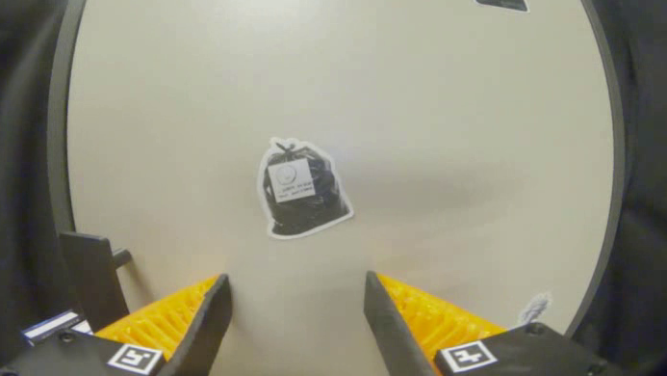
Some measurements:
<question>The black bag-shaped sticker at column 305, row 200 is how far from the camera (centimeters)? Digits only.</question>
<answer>14.2</answer>
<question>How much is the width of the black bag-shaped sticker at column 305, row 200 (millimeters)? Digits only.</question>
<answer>36</answer>
